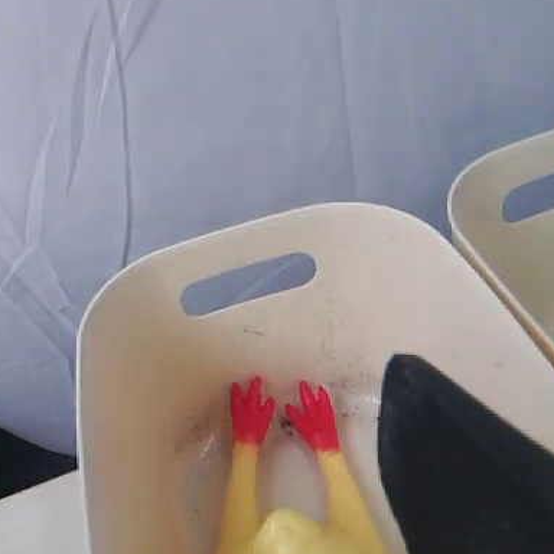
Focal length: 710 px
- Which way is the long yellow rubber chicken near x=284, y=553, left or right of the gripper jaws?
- Right
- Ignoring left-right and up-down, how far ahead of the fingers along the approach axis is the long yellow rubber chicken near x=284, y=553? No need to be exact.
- 0.12 m
